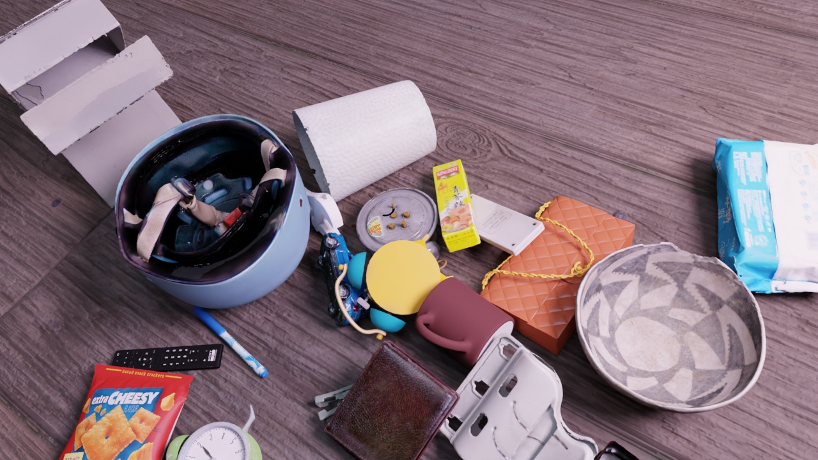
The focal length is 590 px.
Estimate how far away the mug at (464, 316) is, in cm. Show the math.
Endpoints: (437, 284), (509, 334)
Physical span ≈ 9.5 cm
Span in the image = √((509 - 437)² + (334 - 284)²) = 88 px
Distance from the camera = focal length × physical span / span in the image = 590 × 9.5 / 88 = 63.7 cm
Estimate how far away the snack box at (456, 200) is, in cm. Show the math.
Endpoints: (444, 163), (463, 249)
Physical span ≈ 11.1 cm
Span in the image = √((463 - 444)² + (249 - 163)²) = 88 px
Distance from the camera = focal length × physical span / span in the image = 590 × 11.1 / 88 = 74.4 cm
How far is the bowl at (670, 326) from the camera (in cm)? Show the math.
Endpoints: (576, 329), (765, 330)
Physical span ≈ 19.4 cm
Span in the image = √((765 - 576)² + (330 - 329)²) = 189 px
Distance from the camera = focal length × physical span / span in the image = 590 × 19.4 / 189 = 60.6 cm
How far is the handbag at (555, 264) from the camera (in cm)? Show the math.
Endpoints: (596, 208), (515, 329)
Physical span ≈ 16.9 cm
Span in the image = √((596 - 515)² + (329 - 208)²) = 146 px
Distance from the camera = focal length × physical span / span in the image = 590 × 16.9 / 146 = 68.3 cm
